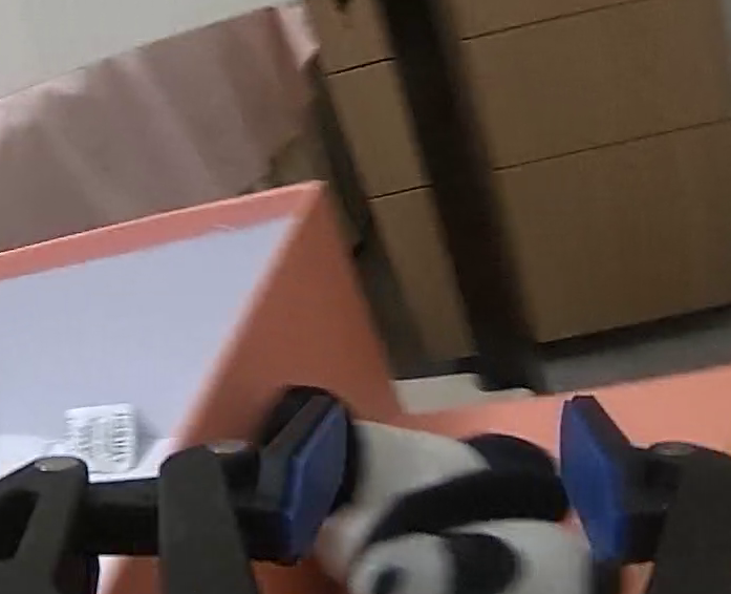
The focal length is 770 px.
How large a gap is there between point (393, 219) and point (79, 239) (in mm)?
522

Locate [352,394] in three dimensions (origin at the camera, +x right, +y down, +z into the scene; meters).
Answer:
(-0.005, 0.034, 0.272)

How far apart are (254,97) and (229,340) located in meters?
0.687

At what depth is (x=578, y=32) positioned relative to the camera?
686 millimetres

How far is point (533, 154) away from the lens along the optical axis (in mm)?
768

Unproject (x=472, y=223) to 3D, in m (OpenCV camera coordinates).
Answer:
(0.042, -0.029, 0.308)

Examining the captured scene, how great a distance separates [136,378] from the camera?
0.362 meters

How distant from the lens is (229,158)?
0.774 m

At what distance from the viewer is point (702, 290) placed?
0.839 metres

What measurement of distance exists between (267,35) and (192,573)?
0.915 meters

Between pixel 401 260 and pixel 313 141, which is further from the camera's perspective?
pixel 313 141

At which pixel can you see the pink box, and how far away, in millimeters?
[304,309], 251 millimeters

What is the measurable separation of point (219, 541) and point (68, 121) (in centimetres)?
56.5

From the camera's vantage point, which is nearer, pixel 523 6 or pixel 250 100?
pixel 523 6

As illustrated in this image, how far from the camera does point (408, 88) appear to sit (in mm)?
286

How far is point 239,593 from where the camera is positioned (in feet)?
0.217

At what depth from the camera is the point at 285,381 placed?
227 mm

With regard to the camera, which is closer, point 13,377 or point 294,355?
point 294,355

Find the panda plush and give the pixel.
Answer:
[461, 550]
